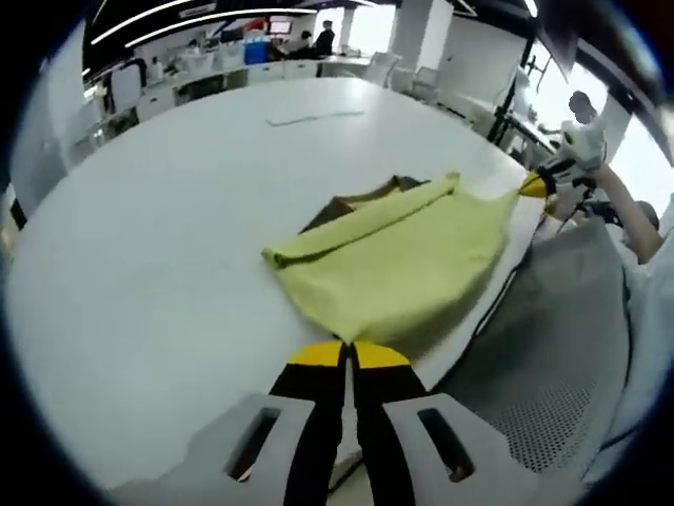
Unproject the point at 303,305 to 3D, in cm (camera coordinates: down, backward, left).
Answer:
(5.6, -20.9, 4.1)

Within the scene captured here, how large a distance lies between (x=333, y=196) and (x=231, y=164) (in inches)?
8.17

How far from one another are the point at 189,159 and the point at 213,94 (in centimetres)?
299.2

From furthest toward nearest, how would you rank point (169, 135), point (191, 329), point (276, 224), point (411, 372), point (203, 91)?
point (203, 91) → point (169, 135) → point (276, 224) → point (191, 329) → point (411, 372)

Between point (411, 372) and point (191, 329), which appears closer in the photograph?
point (411, 372)

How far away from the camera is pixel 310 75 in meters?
1.947

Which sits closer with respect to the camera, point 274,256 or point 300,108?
point 274,256

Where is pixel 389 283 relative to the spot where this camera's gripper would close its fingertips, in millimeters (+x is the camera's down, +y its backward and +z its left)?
(-12, -108, -49)

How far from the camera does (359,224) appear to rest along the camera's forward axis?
27.4 centimetres

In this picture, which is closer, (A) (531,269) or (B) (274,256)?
(B) (274,256)

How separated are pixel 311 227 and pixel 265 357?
16.2 centimetres

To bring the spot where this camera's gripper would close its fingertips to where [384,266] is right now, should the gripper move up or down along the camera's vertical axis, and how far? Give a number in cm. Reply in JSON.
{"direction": "up", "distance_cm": 2.9}

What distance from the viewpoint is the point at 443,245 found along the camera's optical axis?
0.915ft

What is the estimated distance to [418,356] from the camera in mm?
191

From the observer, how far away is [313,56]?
76.54 inches

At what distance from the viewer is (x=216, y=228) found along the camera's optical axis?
10.11 inches

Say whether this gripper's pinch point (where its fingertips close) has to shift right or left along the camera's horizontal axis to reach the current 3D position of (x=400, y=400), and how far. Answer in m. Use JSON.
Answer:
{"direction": "right", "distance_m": 0.022}

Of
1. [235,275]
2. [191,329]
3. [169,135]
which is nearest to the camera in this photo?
[191,329]

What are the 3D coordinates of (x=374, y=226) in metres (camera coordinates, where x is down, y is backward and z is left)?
(-0.027, -0.281, -0.036)

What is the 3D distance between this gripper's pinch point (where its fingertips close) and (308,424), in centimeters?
7.4

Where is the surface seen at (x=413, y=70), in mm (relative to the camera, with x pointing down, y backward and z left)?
(-3288, -3043, -1257)

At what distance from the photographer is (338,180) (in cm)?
34.5

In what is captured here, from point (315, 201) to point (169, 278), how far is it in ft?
0.729

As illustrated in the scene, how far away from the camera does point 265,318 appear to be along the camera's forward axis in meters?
0.198

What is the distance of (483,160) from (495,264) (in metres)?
0.411

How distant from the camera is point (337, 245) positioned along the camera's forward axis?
254mm

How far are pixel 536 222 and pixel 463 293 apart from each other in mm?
362
